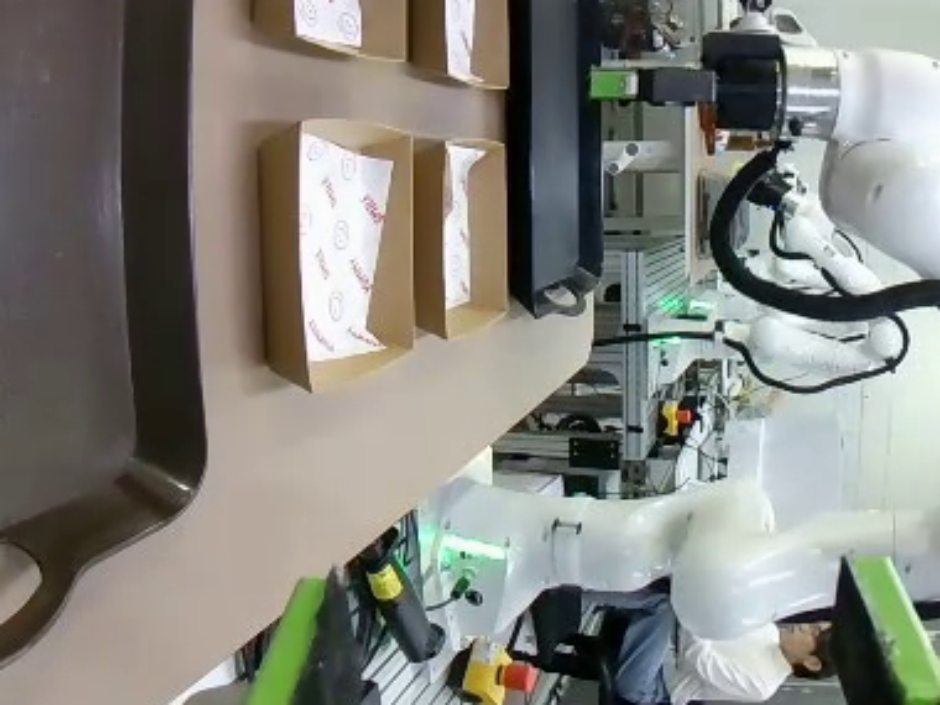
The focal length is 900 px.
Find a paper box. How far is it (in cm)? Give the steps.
Position in the image: (305, 231)
Endpoints: (335, 119), (339, 384)
Span in the image = sqrt((339 - 335)**2 + (384 - 119)**2) = 265 px
Physical span ~ 15.8 cm
Depth = focal length * physical span / span in the image = 900 * 15.8 / 265 = 53.7 cm
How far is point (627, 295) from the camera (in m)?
2.542
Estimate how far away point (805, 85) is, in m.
0.744
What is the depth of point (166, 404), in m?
0.363
